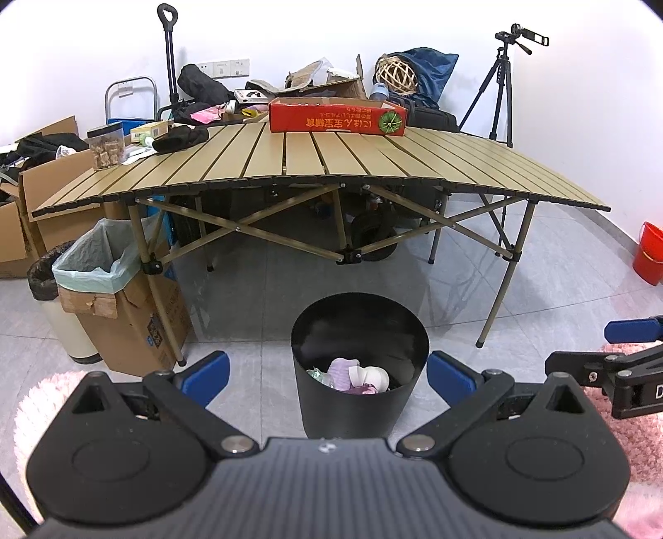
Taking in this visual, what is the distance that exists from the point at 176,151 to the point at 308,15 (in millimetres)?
1078

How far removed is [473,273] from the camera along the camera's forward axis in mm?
1115

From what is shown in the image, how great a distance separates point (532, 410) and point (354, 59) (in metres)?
1.57

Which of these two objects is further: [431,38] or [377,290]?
[431,38]

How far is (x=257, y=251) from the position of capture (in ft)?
3.85

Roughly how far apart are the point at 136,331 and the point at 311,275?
24.73 inches

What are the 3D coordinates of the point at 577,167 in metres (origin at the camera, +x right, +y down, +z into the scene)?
(2.028, -0.897, 1.802)

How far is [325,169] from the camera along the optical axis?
444 millimetres

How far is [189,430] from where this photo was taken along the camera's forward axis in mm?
63

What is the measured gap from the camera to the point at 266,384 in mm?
707

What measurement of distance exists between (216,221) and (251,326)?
429mm

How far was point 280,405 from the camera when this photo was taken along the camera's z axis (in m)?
0.66

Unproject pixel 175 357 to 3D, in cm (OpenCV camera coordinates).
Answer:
(-40.2, 20.8, 72.1)

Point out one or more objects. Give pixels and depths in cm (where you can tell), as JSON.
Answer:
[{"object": "tripod", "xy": [502, 87], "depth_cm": 106.8}, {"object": "tan folding table", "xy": [332, 166], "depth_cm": 45.0}, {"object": "black round trash bin", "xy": [359, 365], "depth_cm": 63.8}, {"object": "lined cardboard bin", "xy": [112, 299], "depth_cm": 48.9}, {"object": "red bucket", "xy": [649, 253]}, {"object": "red box", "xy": [338, 117], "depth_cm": 67.0}]

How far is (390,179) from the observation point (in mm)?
421

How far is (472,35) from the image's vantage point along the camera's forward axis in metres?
1.13

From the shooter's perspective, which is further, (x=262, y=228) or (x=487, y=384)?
(x=262, y=228)

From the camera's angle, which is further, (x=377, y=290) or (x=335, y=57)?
(x=335, y=57)
